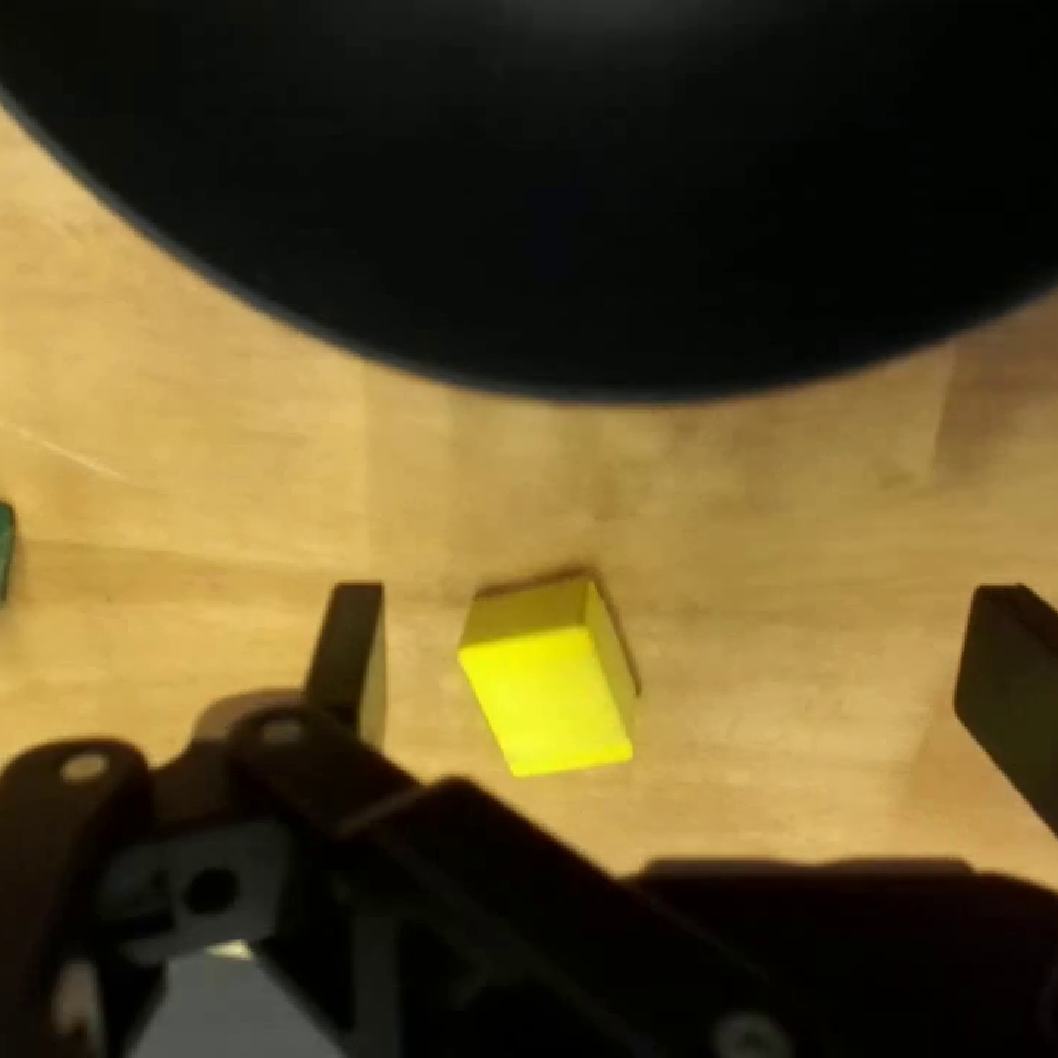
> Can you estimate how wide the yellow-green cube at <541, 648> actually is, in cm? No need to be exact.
about 3 centimeters
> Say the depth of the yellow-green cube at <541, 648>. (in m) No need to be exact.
about 0.22 meters
